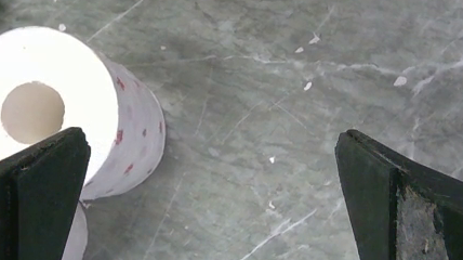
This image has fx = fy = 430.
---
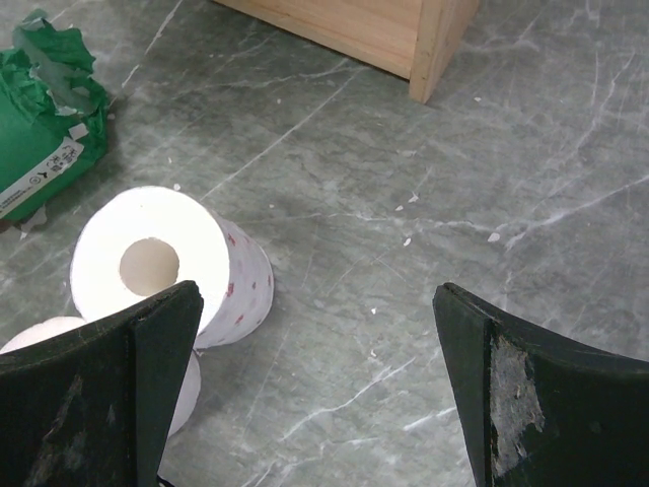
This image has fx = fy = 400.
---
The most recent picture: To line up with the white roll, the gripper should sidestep left.
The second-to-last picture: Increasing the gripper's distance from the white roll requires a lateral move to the right.
